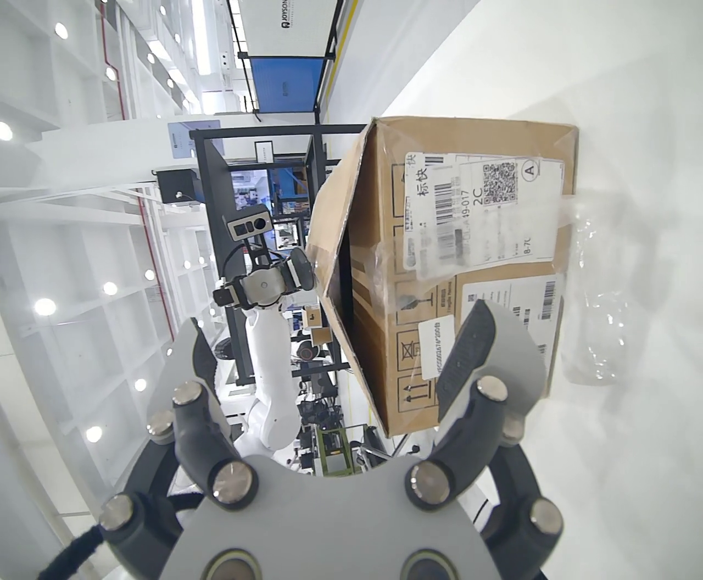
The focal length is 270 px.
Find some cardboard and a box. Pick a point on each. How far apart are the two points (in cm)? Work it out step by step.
Cardboard: pixel (362, 196), depth ≈ 20.3 cm
Box: pixel (403, 163), depth ≈ 16.8 cm
Gap in the image plane ≈ 2.6 cm
Depth gap = 20.3 - 16.8 = 3.5 cm
Straight-line distance = sqrt(gap in the image plane^2 + depth gap^2) = sqrt(2.6^2 + 3.5^2) = 4.4 cm
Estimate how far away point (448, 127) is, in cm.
16.7
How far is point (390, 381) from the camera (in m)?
0.215
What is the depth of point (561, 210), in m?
0.198
